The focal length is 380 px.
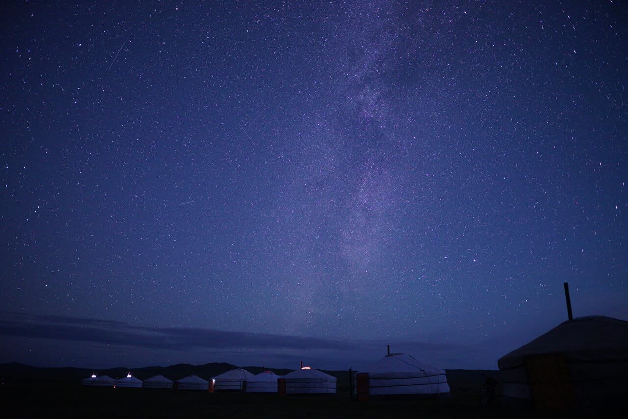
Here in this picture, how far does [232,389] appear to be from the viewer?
129 ft

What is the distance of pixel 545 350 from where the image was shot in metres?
12.3

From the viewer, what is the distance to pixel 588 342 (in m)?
11.8

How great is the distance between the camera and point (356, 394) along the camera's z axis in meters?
22.4

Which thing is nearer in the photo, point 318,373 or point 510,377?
point 510,377

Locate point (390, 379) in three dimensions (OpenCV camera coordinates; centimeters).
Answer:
(417, 930, 2077)

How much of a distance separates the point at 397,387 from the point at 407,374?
2.93ft

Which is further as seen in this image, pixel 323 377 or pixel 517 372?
pixel 323 377

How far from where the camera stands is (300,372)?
97.2ft

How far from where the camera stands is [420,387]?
67.1 feet

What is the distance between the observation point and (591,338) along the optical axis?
39.1 feet

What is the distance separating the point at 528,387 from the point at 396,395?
30.2ft

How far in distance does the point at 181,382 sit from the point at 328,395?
23.1 metres

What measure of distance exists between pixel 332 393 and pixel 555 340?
20963 millimetres

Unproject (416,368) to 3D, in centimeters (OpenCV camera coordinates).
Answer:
(573, 889, 2119)

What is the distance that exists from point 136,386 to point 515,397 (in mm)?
51640

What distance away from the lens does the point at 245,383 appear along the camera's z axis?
36.3 m

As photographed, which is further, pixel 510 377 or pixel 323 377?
pixel 323 377

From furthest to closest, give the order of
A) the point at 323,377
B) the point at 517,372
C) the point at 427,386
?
the point at 323,377
the point at 427,386
the point at 517,372

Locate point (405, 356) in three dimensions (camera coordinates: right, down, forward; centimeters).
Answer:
(544, 880, 2273)

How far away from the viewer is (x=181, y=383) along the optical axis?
43.8m

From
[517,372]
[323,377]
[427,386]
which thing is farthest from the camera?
[323,377]

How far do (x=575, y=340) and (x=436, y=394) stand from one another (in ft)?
34.2
